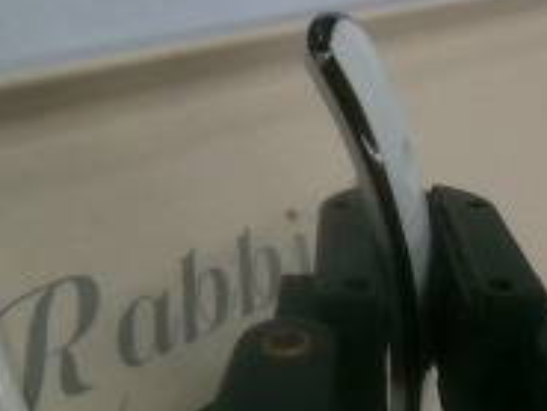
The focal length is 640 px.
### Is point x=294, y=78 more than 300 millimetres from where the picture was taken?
No.

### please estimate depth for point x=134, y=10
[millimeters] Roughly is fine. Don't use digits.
One hundred fifty millimetres.

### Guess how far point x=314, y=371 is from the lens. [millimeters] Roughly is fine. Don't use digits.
Sixty-six millimetres.

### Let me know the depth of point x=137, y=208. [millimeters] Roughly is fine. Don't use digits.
One hundred thirty-two millimetres.

